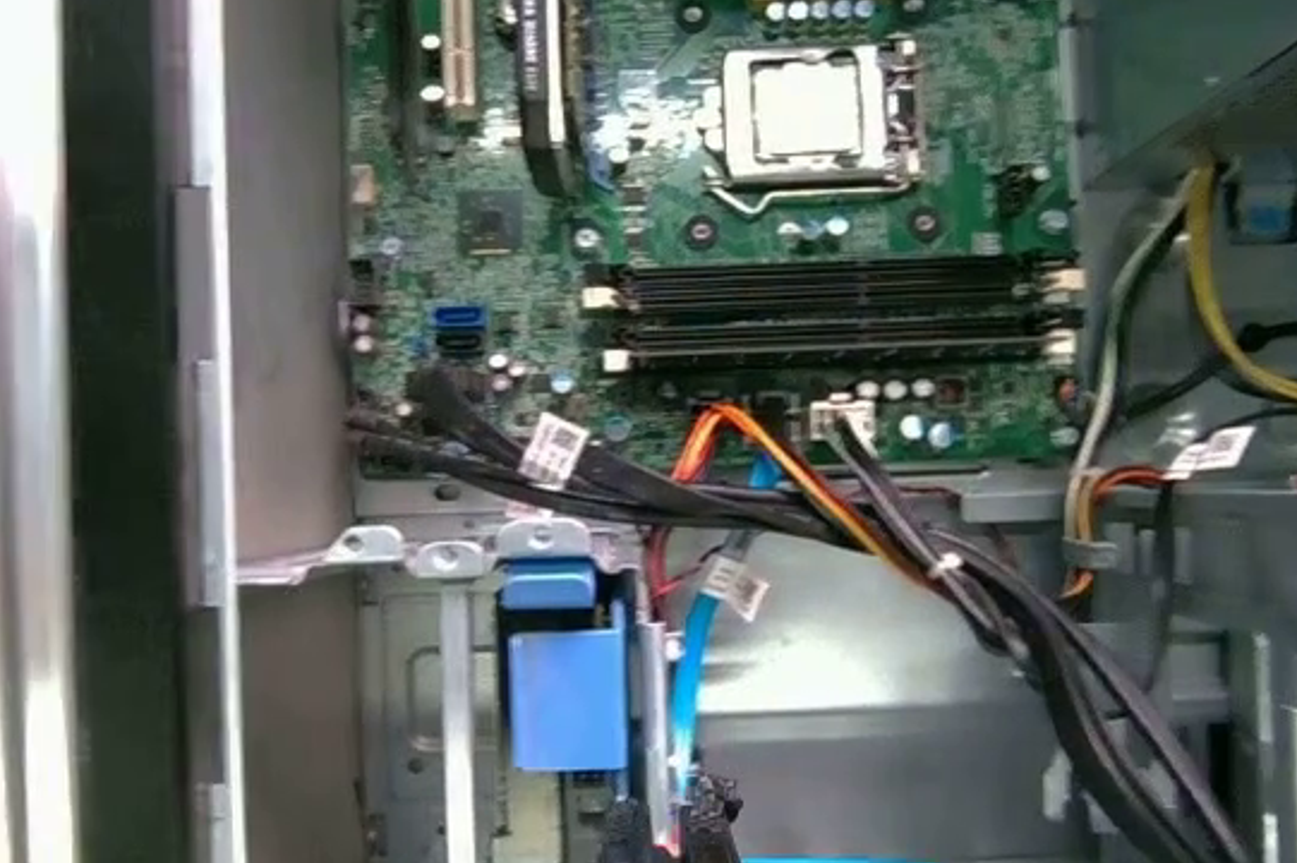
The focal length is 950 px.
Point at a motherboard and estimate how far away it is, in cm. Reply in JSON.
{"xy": [696, 147], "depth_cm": 32.2}
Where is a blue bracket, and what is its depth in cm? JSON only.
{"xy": [569, 686], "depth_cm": 17.9}
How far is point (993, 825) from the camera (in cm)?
33.2
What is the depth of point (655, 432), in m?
0.319
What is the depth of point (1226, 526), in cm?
24.2
